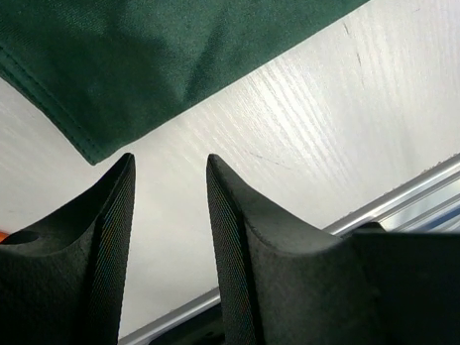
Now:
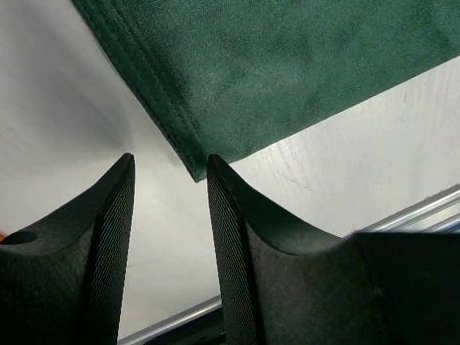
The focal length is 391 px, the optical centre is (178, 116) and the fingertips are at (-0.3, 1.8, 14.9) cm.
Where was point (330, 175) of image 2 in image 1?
[303, 149]
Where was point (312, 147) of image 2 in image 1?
[272, 117]
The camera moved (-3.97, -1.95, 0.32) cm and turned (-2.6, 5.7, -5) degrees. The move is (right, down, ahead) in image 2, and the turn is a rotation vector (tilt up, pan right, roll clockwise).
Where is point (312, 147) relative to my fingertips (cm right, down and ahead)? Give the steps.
Match in image 1: (272, 117)
Lens distortion: small
With the camera's turn undone = (272, 117) rotated by (2.6, -5.7, 5) degrees = (232, 106)
Shift in x = 232 − 312 = -80 px
Pixels from centre = 232 − 178 = 54 px
Depth = (focal length × move right − pixels from centre × move ahead) ÷ shift = (391 × (-3.97) − 54 × 0.32) ÷ (-80) = (-1552.27 − 17.28) ÷ (-80) = -1569.55 ÷ (-80) = 19.6 cm
Right of the camera = (x − centre x) × depth ÷ focal length = (312 − 178) × 19.6 ÷ 391 = 6.7 cm
Down from the camera = (y − centre y) × depth ÷ focal length = (147 − 116) × 19.6 ÷ 391 = 1.6 cm
Offset = (right, down, depth) − fingertips = (6.7, 1.6, 19.6) − (-0.3, 1.8, 14.9) = (7.0, -0.2, 4.7) cm
Is that point where the fingertips would close? no
